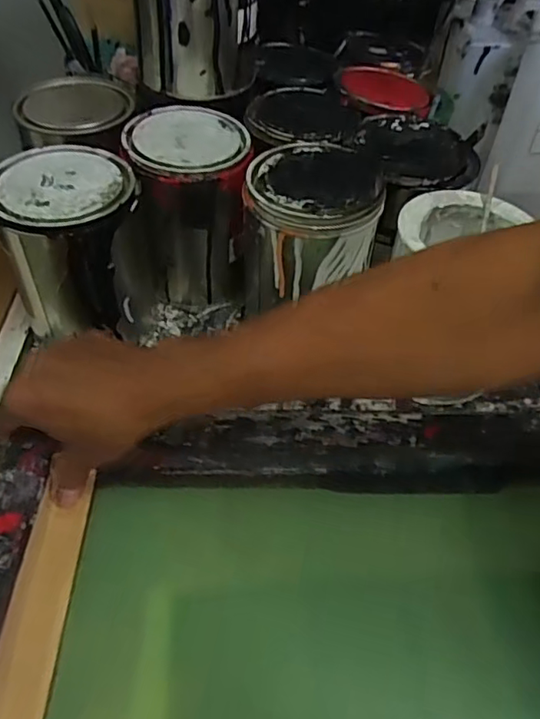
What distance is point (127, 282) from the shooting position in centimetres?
53.6

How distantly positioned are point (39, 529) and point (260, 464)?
0.510 ft

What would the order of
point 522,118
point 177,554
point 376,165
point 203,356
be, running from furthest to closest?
point 522,118 → point 376,165 → point 177,554 → point 203,356

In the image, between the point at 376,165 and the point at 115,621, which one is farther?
the point at 376,165

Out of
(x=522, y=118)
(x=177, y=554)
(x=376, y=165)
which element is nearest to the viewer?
(x=177, y=554)

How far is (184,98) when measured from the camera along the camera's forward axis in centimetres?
50.8

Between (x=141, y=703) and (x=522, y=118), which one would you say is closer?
(x=141, y=703)

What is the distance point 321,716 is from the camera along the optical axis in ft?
1.144

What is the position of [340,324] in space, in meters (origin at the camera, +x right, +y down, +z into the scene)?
(0.038, -0.019, 0.311)

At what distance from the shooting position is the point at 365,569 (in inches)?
15.63

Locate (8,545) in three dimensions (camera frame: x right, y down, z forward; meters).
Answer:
(-0.158, 0.112, 0.365)

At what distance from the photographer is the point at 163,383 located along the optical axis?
34.9 cm

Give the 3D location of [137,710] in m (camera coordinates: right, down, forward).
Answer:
(-0.075, 0.198, 0.346)

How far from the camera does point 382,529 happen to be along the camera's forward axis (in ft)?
1.355

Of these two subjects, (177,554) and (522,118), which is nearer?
(177,554)

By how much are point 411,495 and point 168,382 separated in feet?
0.667

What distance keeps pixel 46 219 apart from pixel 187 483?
0.698ft

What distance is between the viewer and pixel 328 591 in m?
0.389

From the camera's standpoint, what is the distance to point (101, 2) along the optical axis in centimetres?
63.4

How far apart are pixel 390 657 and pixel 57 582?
21.3cm

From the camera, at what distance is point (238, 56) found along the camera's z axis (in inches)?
19.93

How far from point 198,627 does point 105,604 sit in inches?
2.38

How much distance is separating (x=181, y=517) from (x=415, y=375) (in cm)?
20.1
